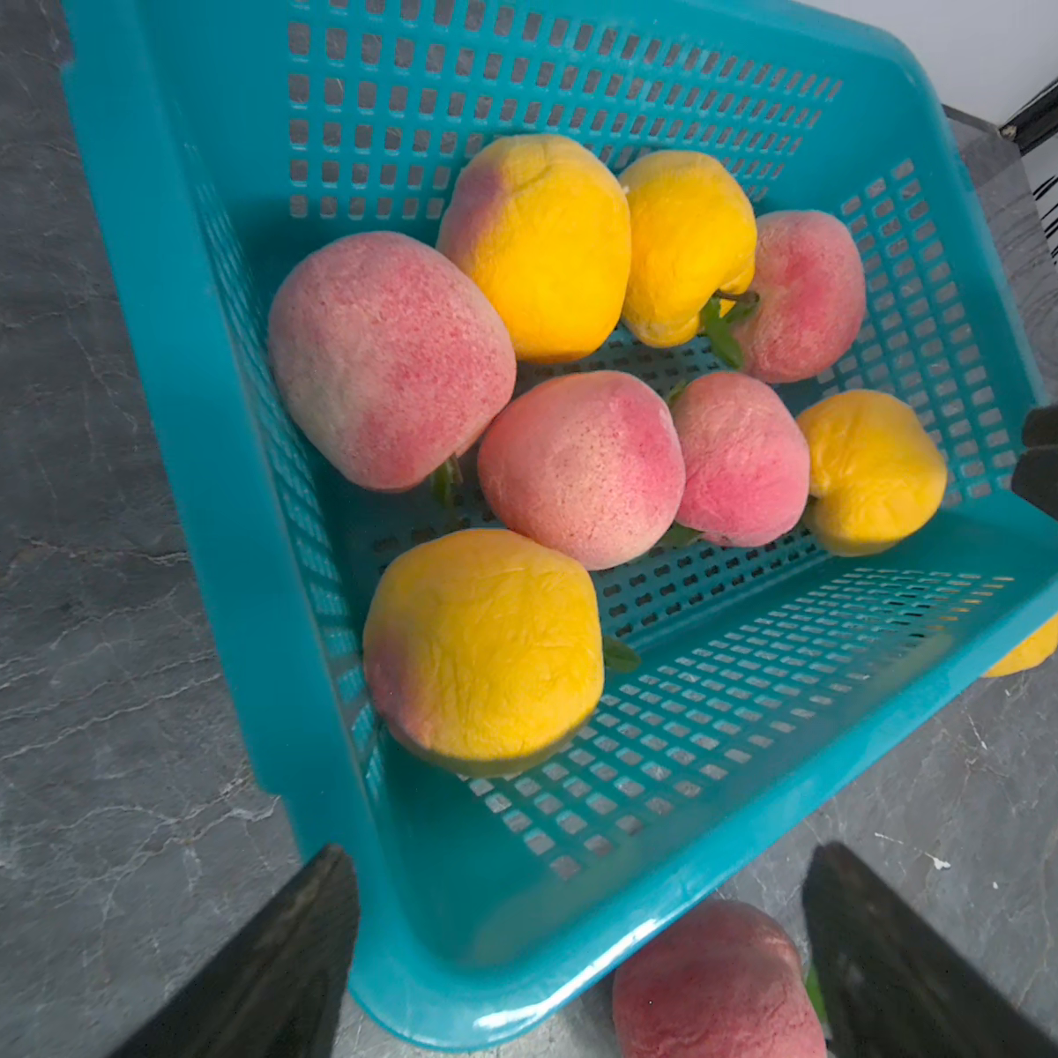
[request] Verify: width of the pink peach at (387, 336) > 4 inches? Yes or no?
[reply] No
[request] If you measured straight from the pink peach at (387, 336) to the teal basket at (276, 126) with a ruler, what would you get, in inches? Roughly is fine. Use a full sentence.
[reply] The actual distance between the pink peach at (387, 336) and the teal basket at (276, 126) is close to 3 inches.
